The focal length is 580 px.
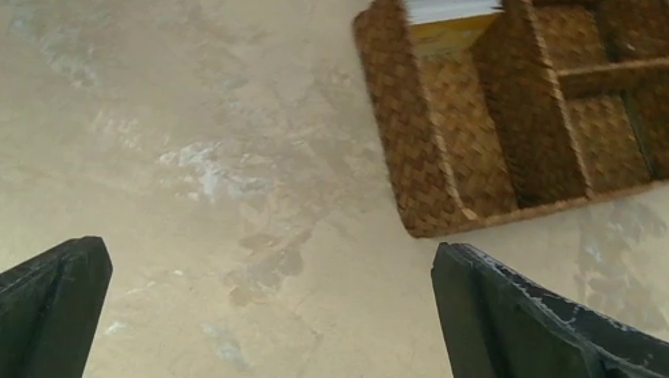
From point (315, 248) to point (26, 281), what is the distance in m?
0.32

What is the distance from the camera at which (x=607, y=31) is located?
552 millimetres

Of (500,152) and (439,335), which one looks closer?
(439,335)

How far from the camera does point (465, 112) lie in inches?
19.19

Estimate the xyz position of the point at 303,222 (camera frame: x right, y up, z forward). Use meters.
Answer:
(-0.023, -0.024, 0.419)

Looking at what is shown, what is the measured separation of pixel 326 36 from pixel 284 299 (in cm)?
20.7

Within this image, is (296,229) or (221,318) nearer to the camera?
(221,318)

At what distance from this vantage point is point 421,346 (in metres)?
0.43

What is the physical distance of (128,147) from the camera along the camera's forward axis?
387mm

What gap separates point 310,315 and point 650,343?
332mm

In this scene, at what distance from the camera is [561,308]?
101 millimetres

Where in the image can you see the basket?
[582, 119]

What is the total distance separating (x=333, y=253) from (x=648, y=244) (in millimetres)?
291

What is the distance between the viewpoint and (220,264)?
1.286 ft

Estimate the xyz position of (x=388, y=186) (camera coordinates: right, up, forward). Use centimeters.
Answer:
(4.0, 0.3, 44.8)

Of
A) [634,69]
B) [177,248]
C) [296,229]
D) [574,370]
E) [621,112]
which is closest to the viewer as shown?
[574,370]

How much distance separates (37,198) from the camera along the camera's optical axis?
360 millimetres

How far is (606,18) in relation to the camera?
1.808 ft
